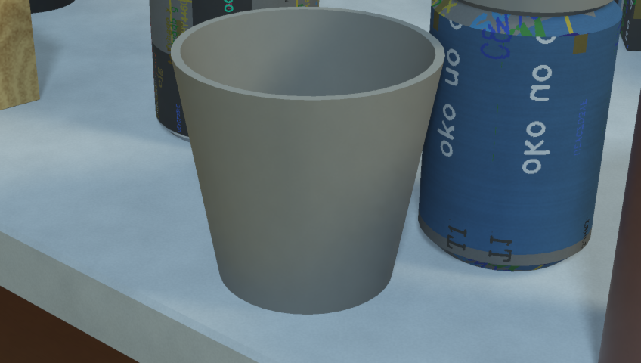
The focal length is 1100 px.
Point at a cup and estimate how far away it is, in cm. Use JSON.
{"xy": [306, 158], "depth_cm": 32.5}
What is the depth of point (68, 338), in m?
1.436
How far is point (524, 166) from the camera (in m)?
0.362
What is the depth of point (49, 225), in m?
0.412
